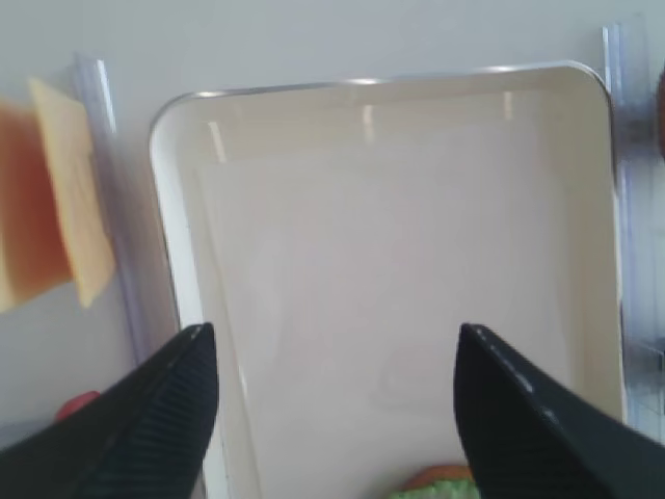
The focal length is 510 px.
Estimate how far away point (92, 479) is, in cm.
6.2
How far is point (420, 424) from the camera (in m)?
0.314
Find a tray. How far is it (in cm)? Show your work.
Position in the image: (351, 218)
Opposite edges: (177, 304), (616, 266)
Apparent size = √((616 - 177)² + (304 - 266)²) = 441 px
Physical size ≈ 25.1 cm
Depth = focal length × physical size / apparent size = 510 × 25.1 / 441 = 29.0 cm
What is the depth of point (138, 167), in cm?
27.6
